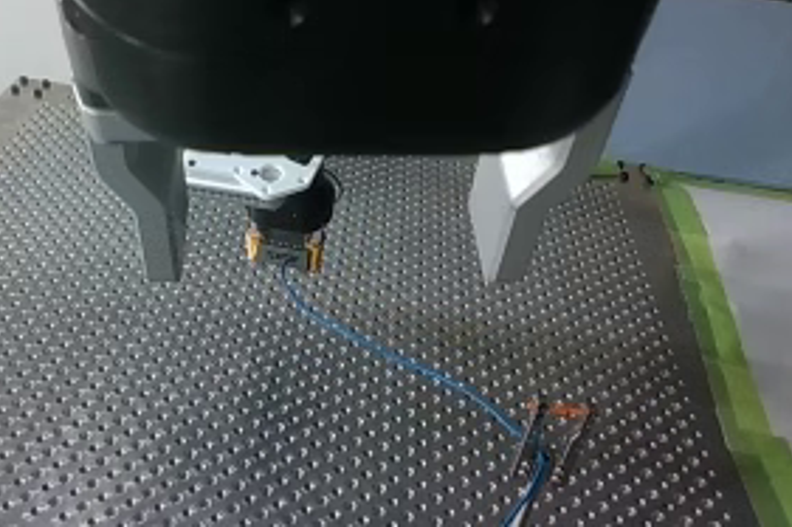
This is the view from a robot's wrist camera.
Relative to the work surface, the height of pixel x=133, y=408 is zero centimetres.
